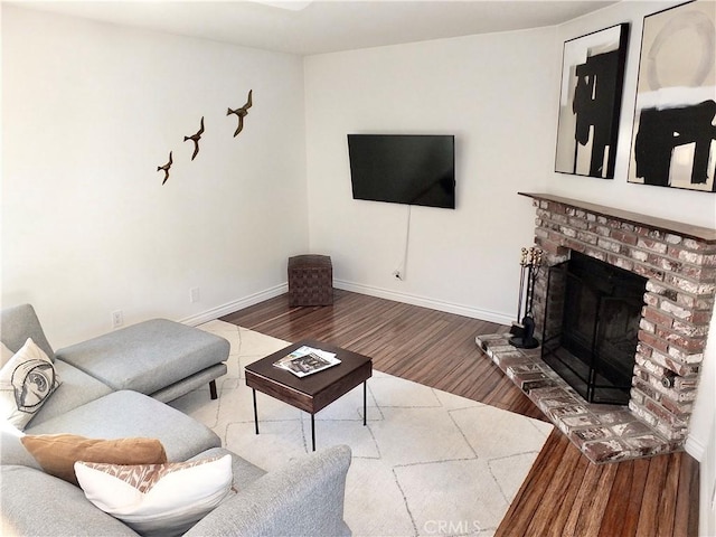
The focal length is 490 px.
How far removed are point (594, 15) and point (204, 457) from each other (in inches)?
139

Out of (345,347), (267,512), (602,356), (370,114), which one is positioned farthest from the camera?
(370,114)

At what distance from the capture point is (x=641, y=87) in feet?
9.27

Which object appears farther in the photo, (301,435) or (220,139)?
(220,139)

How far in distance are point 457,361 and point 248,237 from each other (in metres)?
2.39

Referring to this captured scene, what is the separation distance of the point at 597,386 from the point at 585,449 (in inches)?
23.6

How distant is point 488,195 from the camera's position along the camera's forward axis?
171 inches

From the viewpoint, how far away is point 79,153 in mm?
3504

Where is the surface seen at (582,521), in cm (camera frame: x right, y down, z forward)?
(101, 114, 222)

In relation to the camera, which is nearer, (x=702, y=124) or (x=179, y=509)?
(x=179, y=509)

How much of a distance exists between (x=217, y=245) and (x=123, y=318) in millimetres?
1070

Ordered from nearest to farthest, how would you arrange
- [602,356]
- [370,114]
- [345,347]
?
1. [602,356]
2. [345,347]
3. [370,114]

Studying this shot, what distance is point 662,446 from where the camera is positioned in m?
2.65

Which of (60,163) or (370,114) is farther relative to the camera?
(370,114)

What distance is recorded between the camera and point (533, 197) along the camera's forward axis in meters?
3.80

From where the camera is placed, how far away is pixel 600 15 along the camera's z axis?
3.22 m

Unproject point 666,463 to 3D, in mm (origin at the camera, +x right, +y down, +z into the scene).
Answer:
(1619, 1026, 2592)

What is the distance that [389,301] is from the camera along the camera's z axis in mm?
5184

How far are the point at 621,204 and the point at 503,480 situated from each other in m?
1.84

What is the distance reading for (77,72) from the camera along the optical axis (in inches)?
134

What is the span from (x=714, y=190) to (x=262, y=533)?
2.53 m

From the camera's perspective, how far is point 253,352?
13.1 feet

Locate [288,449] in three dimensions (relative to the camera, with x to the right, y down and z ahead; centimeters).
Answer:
(-39, 101, 276)
